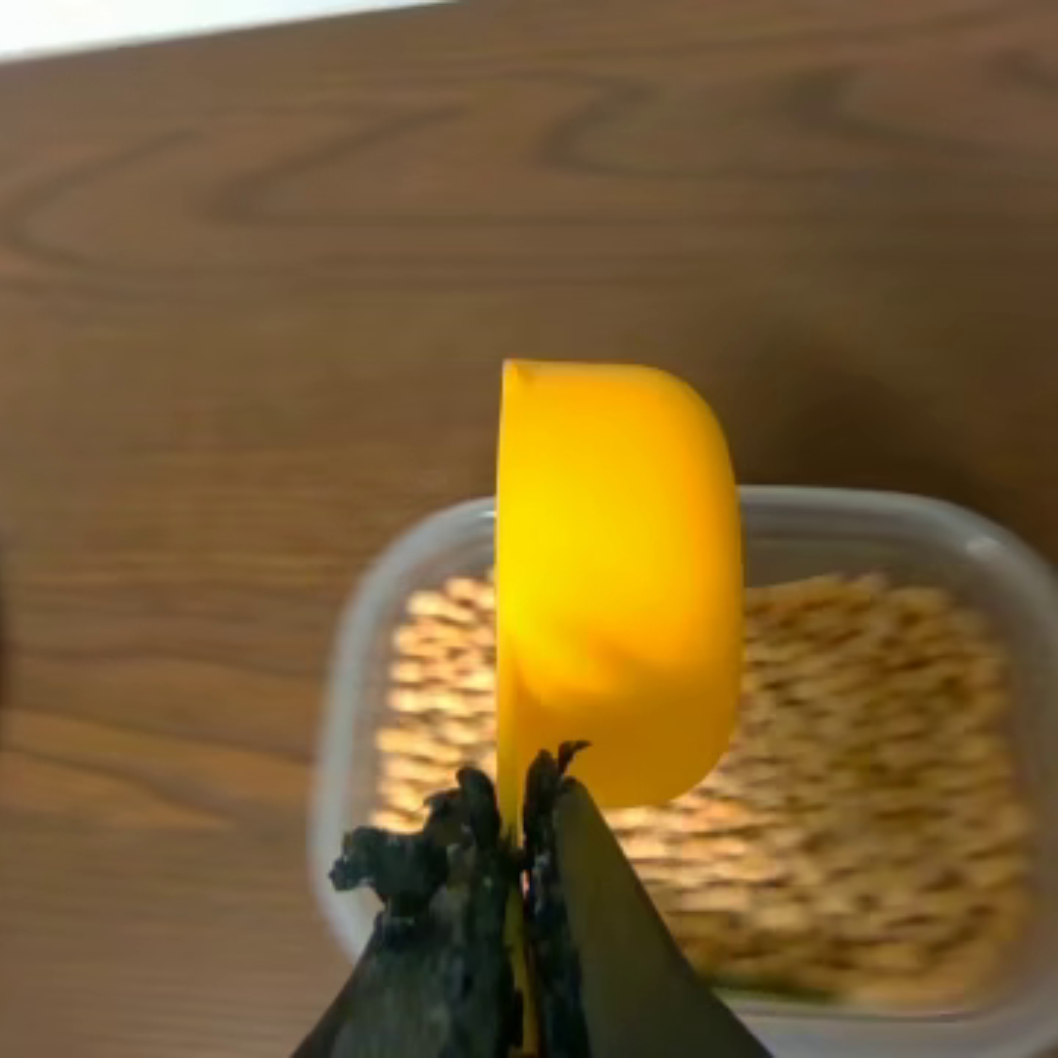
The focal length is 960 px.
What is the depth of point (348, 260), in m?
0.368
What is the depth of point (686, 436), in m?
0.118
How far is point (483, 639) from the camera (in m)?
0.233
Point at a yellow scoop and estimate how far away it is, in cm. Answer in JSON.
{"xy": [621, 518], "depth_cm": 11.1}
